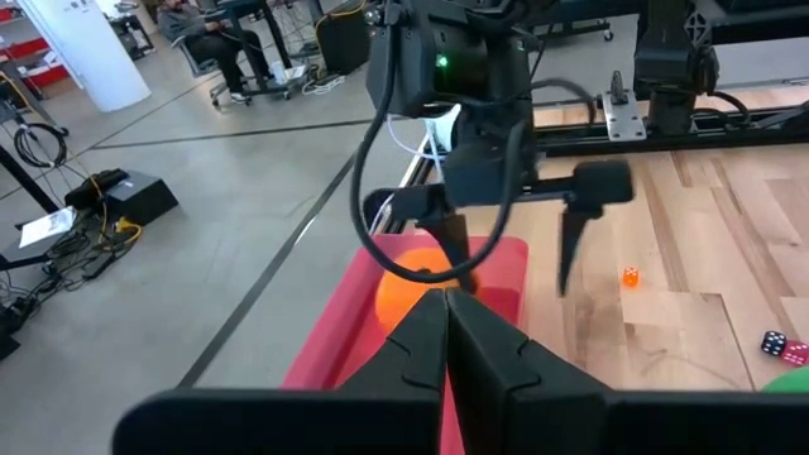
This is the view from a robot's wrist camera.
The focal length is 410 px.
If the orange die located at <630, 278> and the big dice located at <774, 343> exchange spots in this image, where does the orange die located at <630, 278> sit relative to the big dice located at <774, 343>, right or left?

right

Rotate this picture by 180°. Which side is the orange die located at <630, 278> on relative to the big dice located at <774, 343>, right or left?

right

